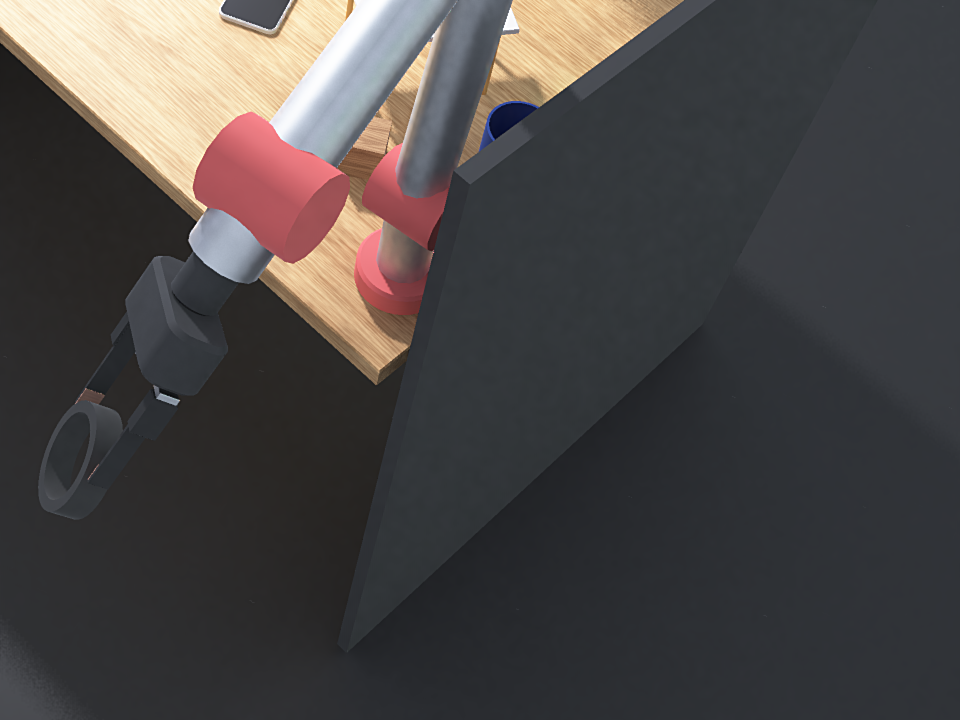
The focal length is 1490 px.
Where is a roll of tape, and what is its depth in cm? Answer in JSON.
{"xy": [66, 455], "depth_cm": 127.1}
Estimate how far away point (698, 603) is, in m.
2.382
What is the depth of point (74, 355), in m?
2.426
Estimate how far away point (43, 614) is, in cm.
219.0
